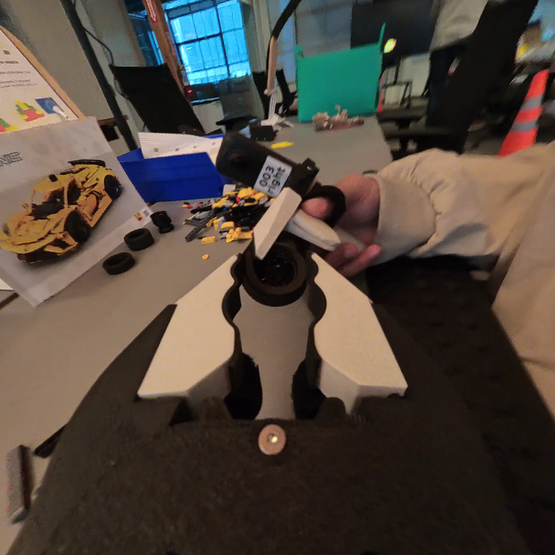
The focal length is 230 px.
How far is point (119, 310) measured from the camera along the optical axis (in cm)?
29.6

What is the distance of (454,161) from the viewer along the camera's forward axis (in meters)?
0.24

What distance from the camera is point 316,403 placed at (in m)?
0.18

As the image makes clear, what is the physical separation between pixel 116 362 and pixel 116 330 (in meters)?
0.25

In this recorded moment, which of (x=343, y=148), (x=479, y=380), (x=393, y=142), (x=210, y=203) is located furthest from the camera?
(x=393, y=142)

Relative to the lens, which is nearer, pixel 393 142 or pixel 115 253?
pixel 115 253

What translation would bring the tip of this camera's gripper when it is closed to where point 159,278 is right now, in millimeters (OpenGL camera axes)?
(-172, -15, -186)

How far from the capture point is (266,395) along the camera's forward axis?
190 mm

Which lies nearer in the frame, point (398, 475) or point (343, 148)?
point (398, 475)

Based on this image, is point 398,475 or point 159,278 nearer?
point 398,475

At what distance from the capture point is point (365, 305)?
93 millimetres

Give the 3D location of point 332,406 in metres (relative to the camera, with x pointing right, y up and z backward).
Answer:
(0.014, -0.033, -0.059)

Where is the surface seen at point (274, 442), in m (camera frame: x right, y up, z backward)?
(-0.001, -0.037, -0.052)

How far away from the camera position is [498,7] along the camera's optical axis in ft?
2.81

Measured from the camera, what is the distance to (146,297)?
310 millimetres

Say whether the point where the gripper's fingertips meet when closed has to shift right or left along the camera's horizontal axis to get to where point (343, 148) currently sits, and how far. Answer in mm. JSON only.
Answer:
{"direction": "right", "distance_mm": 215}

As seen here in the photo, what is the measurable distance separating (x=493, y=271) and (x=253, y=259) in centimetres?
24.7

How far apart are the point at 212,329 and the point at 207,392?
0.02 m

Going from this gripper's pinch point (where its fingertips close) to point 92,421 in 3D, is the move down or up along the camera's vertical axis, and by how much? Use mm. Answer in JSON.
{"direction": "down", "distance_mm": 49}

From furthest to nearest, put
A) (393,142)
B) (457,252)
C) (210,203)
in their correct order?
(393,142) → (210,203) → (457,252)

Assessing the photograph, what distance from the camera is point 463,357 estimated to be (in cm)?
17.1

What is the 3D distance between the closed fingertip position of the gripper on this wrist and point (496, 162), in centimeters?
25.9

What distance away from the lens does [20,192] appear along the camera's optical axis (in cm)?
30.8

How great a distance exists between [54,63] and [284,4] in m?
4.63

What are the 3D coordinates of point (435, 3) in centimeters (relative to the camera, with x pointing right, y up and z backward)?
(156.1, 270.7, -230.1)

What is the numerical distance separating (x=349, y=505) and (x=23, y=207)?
46.2 centimetres

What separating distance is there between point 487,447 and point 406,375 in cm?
12.3
